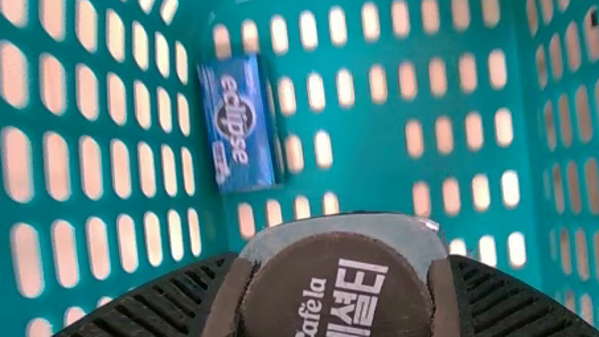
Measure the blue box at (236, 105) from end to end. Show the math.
Real span ≈ 7.6 cm
Endpoints: (228, 58), (252, 189)
Apparent span = √((252 - 228)² + (189 - 58)²) = 133 px
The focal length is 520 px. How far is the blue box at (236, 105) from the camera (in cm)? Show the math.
Depth = focal length × real span / apparent span = 520 × 7.6 / 133 = 29.7 cm
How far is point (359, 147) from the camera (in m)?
0.314
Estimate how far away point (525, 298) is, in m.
0.104
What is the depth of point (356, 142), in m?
0.314
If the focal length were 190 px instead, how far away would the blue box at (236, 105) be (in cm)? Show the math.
Depth = focal length × real span / apparent span = 190 × 7.6 / 133 = 10.9 cm
